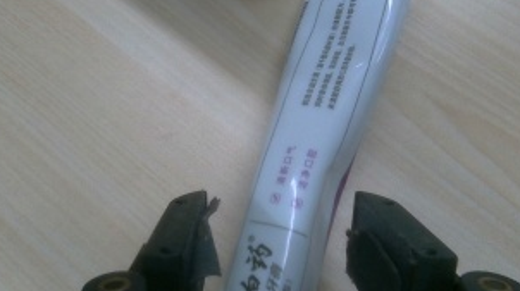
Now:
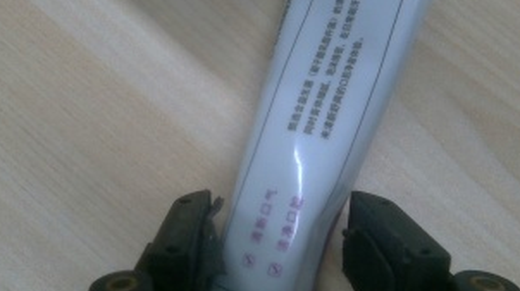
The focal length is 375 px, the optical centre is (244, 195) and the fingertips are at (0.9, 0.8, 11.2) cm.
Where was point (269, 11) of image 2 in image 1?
[282, 37]
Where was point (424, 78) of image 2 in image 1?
[405, 82]
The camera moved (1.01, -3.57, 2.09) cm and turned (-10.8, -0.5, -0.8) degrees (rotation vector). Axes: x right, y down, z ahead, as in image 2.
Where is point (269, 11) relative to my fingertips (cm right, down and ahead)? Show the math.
Same point in image 1: (282, 37)
Lens distortion: small
With the camera's turn undone = (282, 37) rotated by (10.8, 0.5, 0.8) degrees = (293, -54)
Disparity in y = -54 - 11 = -65 px
Pixels from centre = -54 - 195 = -249 px
Depth = (focal length * move down - pixels from centre * move ahead) / disparity = (375 * (-3.57) - (-249) * 2.09) / (-65) = (-1338.75 - (-520.41)) / (-65) = -818.34 / (-65) = 12.6 cm
Right of the camera = (x - centre x) * depth / focal length = (269 - 244) * 12.6 / 375 = 0.8 cm
Down from the camera = (y - centre y) * depth / focal length = (11 - 195) * 12.6 / 375 = -6.2 cm
Offset = (right, down, depth) - fingertips = (0.8, -6.2, 12.6) - (0.9, 0.8, 11.2) = (-0.1, -7.0, 1.4) cm
Is that point where the fingertips would close? no
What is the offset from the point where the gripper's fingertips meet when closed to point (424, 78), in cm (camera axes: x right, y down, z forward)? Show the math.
Same point in image 1: (405, 82)
Lens distortion: small
With the camera's turn undone = (405, 82) rotated by (10.8, 0.5, 0.8) degrees = (424, 1)
Disparity in y = 1 - 78 = -77 px
Pixels from centre = 1 - 195 = -194 px
Depth = (focal length * move down - pixels from centre * move ahead) / disparity = (375 * (-3.57) - (-194) * 2.09) / (-77) = (-1338.75 - (-405.46)) / (-77) = -933.29 / (-77) = 12.1 cm
Right of the camera = (x - centre x) * depth / focal length = (424 - 244) * 12.1 / 375 = 5.8 cm
Down from the camera = (y - centre y) * depth / focal length = (78 - 195) * 12.1 / 375 = -3.8 cm
Offset = (right, down, depth) - fingertips = (5.8, -3.8, 12.1) - (0.9, 0.8, 11.2) = (4.9, -4.6, 0.9) cm
Is that point where the fingertips would close? no
